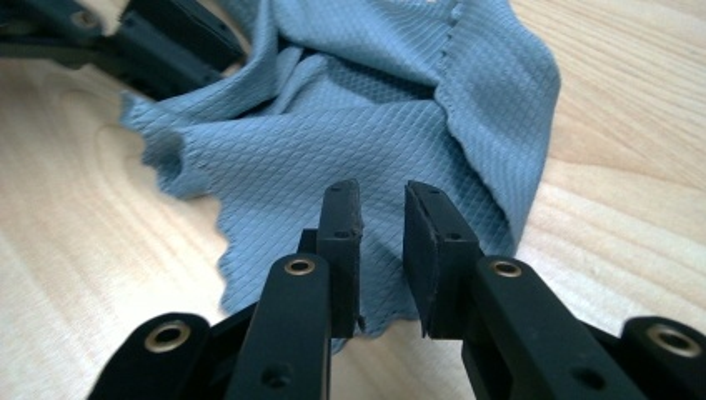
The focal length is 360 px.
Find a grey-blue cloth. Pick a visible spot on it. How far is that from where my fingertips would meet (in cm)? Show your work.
Where the fingertips would meet: at (381, 221), depth ≈ 11.2 cm
Grey-blue cloth: at (388, 92), depth ≈ 14.3 cm
Ahead = object depth - fingertip depth = 14.3 - 11.2 = 3.1 cm
Right of the fingertips ≈ 0.6 cm
Down from the fingertips ≈ -4.9 cm
Total distance = √(ahead² + right² + down²) = √(3.1² + 0.6² + (-4.9)²) = 5.8 cm
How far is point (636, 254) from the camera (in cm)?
11.7
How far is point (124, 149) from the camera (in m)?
0.139
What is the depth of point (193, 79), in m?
0.120
